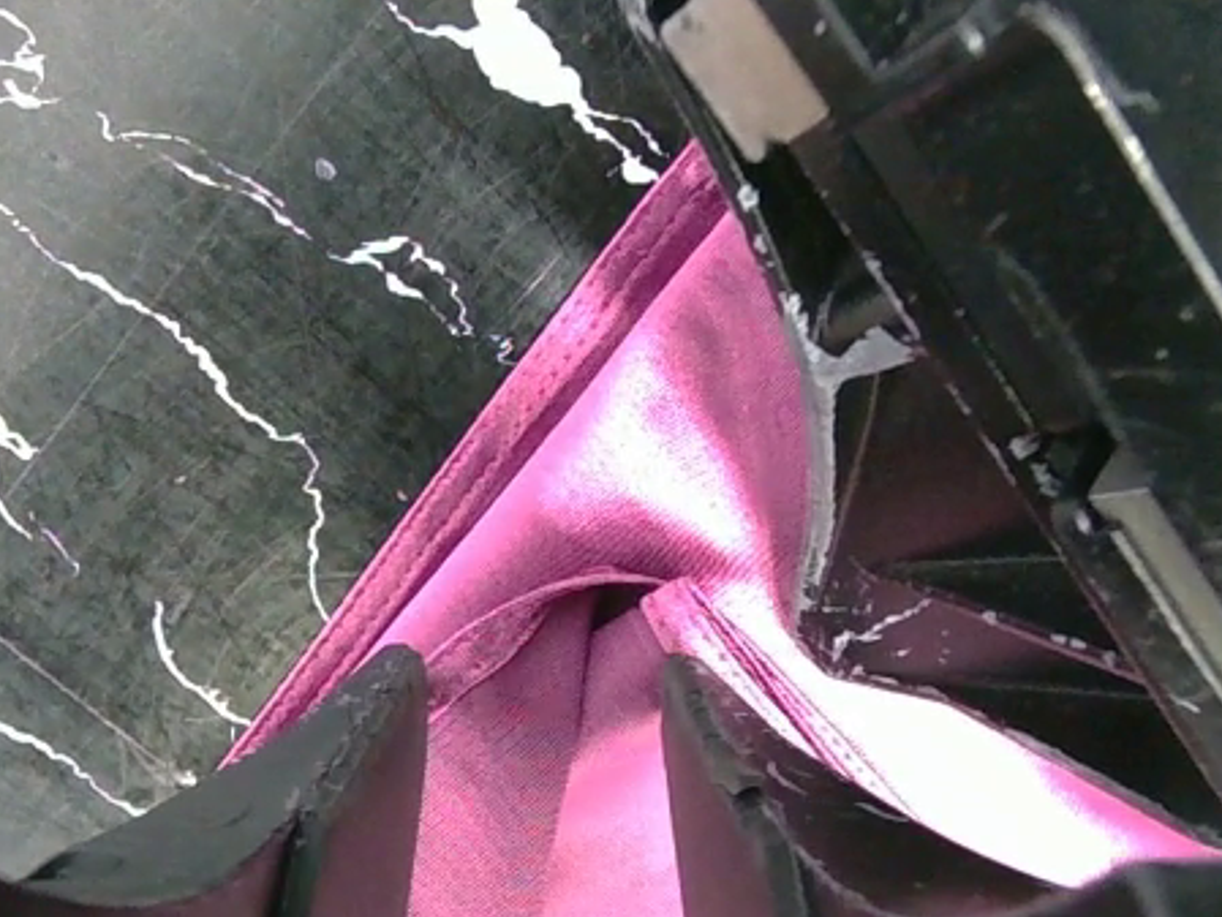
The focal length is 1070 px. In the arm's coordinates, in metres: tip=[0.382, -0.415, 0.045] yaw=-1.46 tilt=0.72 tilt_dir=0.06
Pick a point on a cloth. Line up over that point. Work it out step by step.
Cloth: pixel (643, 463)
Going straight down, the gripper lands at: (547, 646)
Offset right in the image ≈ 0.014 m
Offset up in the image ≈ 0.029 m
Image right, in the arm's axes = (cos(yaw), sin(yaw)) = (cos(-1.46), sin(-1.46)) = (0.111, -0.994)
Image up, in the arm's axes = (-sin(yaw), cos(yaw)) = (0.994, 0.111)
Move = offset right × image right + offset up × image up = 0.014 × (0.111, -0.994) + 0.029 × (0.994, 0.111) = (0.030, -0.011) m
Goal = tip + move = (0.382, -0.415) + (0.030, -0.011) = (0.412, -0.426) m
Distance to move = √(0.030² + (-0.011)²) = 0.032 m
Lined up before moving (within 0.02 m)? 0.032 ≥ 0.02, so no
